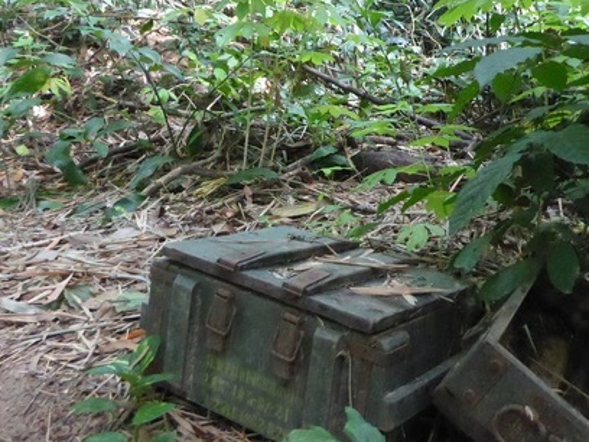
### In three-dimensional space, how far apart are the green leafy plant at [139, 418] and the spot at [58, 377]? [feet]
Looks like 0.9 feet.

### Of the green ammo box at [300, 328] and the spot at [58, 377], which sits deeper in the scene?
It's the spot at [58, 377].

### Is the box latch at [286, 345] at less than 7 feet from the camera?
Yes

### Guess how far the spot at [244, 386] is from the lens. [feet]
Its depth is about 4.6 feet.

